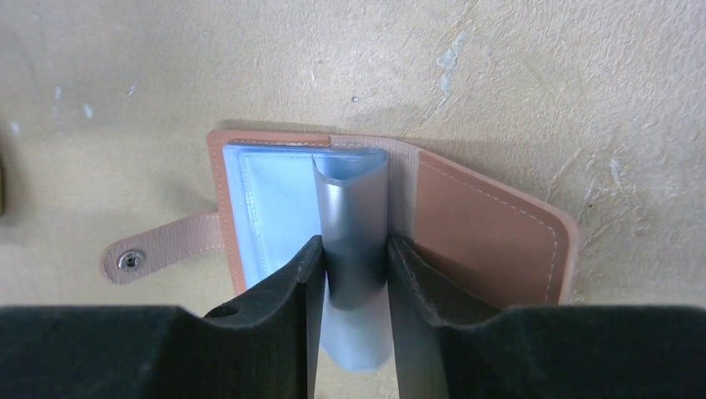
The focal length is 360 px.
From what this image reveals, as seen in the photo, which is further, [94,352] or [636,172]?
[636,172]

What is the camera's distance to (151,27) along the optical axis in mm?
156

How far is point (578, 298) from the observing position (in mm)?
134

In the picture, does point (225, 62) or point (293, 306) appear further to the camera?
point (225, 62)

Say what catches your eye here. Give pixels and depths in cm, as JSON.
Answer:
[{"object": "grey-blue plastic leaf", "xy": [353, 199], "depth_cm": 12.2}, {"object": "card holder", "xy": [487, 232], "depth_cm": 11.6}]

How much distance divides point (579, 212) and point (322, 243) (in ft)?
0.297

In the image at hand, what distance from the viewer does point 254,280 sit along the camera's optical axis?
0.176 meters

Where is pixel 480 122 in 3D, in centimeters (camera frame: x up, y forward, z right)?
(2.8, 12.3, 4.1)

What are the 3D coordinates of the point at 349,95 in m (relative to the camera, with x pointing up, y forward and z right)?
(0.042, 0.136, -0.004)

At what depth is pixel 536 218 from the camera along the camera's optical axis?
0.105 metres

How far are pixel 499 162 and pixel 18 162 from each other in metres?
0.288

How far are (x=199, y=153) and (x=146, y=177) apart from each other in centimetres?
4.3

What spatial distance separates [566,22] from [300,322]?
0.365 ft

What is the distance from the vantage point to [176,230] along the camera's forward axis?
0.568 feet

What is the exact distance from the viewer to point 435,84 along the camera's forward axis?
0.407 ft

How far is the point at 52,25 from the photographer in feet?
0.577

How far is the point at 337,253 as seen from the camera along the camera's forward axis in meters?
0.132

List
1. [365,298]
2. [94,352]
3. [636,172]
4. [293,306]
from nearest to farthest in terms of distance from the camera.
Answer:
[94,352]
[293,306]
[636,172]
[365,298]
